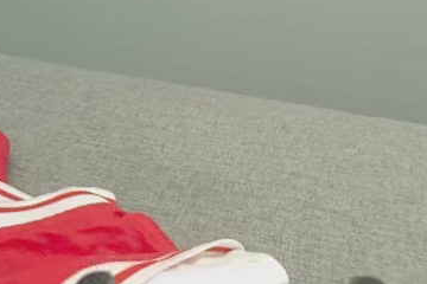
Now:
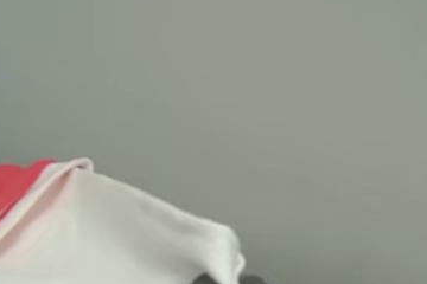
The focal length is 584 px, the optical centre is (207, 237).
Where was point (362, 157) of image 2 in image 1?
out of view
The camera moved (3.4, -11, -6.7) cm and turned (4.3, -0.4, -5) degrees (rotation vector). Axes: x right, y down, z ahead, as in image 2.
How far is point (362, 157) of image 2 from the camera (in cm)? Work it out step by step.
Same point in image 1: out of view, so can't triangulate
Depth ≈ 50.8 cm
